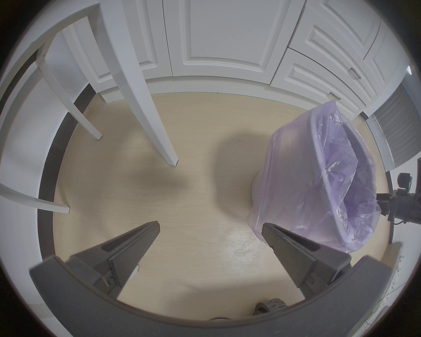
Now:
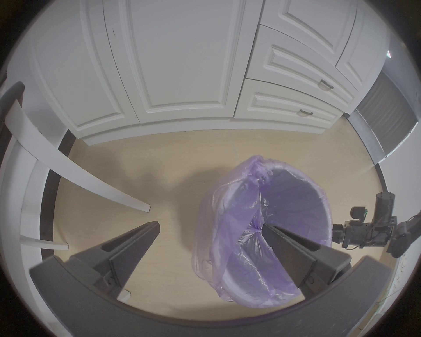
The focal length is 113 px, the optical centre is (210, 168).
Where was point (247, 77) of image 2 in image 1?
[290, 47]
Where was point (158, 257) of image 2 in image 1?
[183, 220]
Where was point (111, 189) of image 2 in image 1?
[154, 104]
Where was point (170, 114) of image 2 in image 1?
[208, 70]
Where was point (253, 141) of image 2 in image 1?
[285, 113]
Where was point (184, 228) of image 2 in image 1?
[218, 186]
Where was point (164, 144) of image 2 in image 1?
[195, 101]
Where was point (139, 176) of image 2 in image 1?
[166, 129]
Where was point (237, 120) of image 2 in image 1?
[272, 89]
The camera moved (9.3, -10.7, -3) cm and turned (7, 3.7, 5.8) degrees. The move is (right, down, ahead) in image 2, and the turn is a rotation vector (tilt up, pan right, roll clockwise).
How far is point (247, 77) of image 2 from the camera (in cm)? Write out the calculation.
In image 1: (290, 47)
Lens distortion: too large to triangulate
Depth by eye ≈ 31.0 cm
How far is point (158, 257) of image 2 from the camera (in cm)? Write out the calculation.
In image 1: (183, 220)
Lens distortion: too large to triangulate
Depth by eye ≈ 28.6 cm
